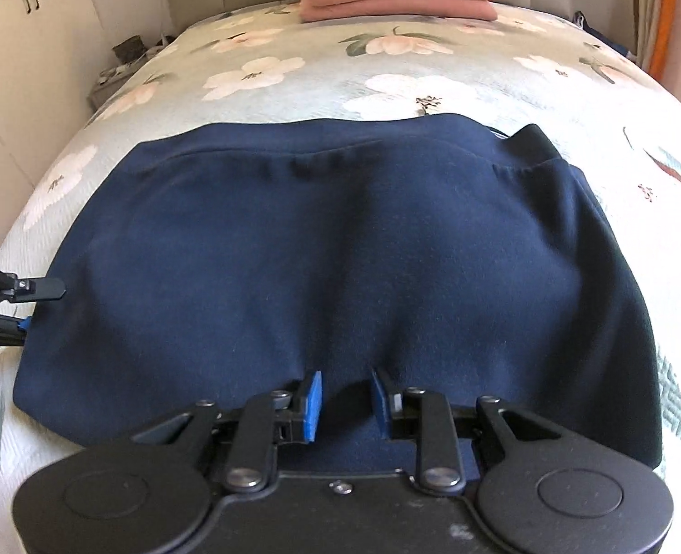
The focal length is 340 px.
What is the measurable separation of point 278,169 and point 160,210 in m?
0.093

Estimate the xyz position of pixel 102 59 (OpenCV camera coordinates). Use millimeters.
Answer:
(-1304, -1223, 1219)

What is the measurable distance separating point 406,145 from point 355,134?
5.0 cm

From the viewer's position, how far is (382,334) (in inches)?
6.11

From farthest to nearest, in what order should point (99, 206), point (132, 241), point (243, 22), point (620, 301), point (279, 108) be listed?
point (243, 22), point (279, 108), point (99, 206), point (132, 241), point (620, 301)

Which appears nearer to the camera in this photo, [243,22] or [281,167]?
[281,167]

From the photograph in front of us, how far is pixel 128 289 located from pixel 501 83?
0.578 m

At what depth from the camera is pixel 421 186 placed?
0.646ft

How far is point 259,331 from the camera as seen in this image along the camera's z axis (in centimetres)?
16.5

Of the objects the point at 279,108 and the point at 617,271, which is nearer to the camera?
the point at 617,271

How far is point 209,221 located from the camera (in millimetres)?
215

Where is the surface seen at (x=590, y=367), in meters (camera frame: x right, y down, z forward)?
(0.131, 0.045, 0.137)

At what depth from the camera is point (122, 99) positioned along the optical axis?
0.625 meters

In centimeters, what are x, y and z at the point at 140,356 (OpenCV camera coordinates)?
(-10.6, 4.0, 15.4)

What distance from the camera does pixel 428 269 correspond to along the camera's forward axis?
0.168 m

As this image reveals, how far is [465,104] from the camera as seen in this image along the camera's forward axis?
0.397 metres

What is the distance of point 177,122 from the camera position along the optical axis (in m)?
0.460

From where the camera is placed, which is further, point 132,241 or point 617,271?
point 132,241

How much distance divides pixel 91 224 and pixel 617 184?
553mm

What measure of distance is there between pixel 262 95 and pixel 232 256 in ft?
1.268

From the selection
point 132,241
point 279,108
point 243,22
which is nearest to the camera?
point 132,241

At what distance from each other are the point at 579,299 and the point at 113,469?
217mm

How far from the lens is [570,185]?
0.709 ft
